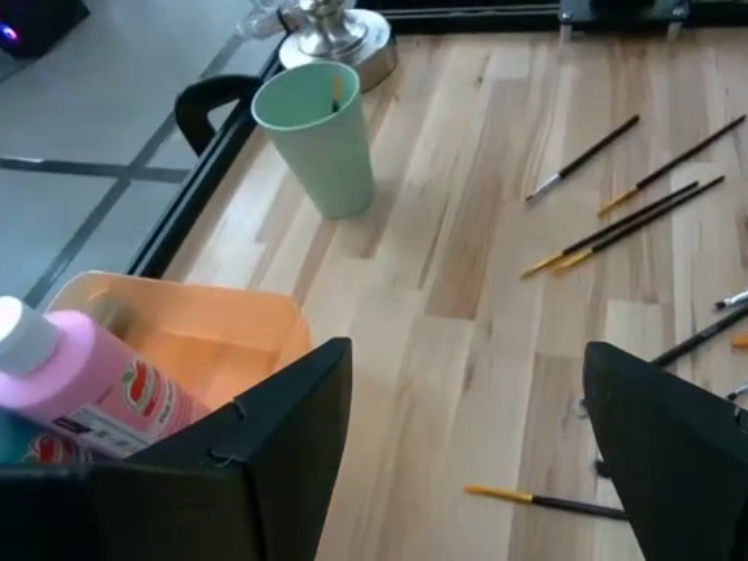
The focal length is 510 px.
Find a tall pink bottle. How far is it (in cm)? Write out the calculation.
Pixel: (70, 379)
Edges: (56, 430), (102, 329)
Size in the image = sqrt((102 - 56)^2 + (430 - 329)^2) = 111 px
True size: about 4.8 cm
Depth = focal length * true size / size in the image = 510 * 4.8 / 111 = 22.1 cm
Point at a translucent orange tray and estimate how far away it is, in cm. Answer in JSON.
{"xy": [220, 335], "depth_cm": 37.8}
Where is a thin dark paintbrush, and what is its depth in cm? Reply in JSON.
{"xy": [614, 134], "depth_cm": 44.1}
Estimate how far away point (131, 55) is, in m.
2.554
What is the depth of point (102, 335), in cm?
23.7
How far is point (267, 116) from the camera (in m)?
0.383
